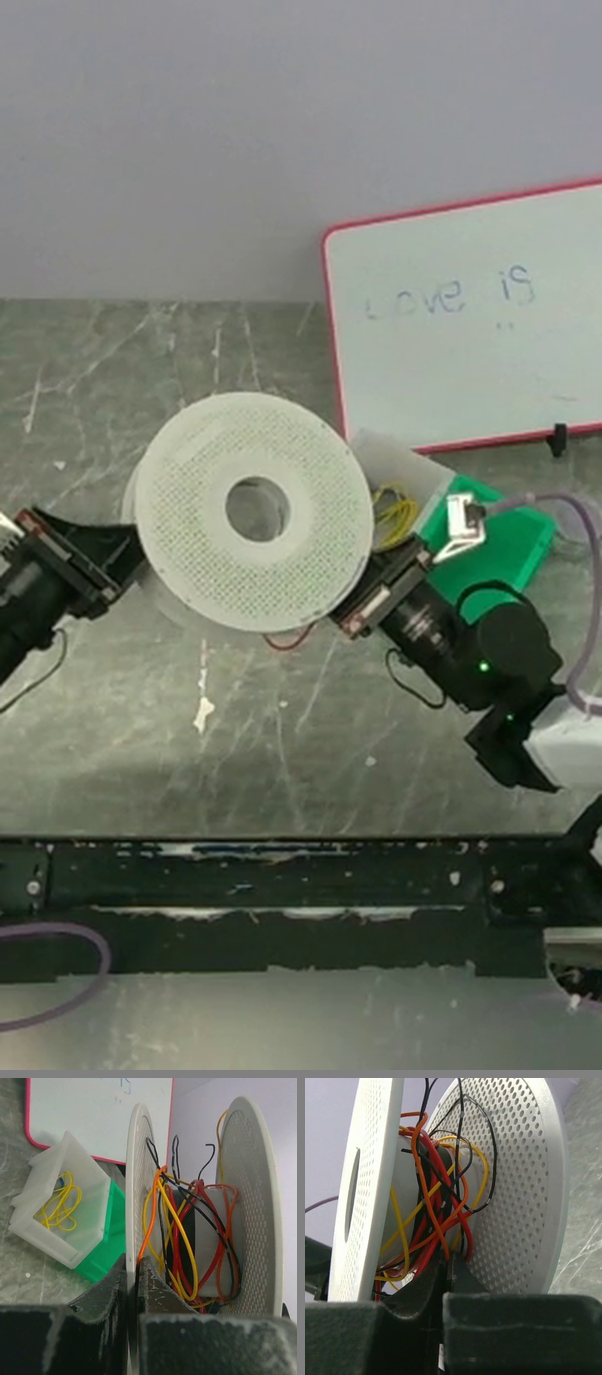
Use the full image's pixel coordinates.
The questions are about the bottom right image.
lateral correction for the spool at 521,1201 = right
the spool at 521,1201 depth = 12 cm
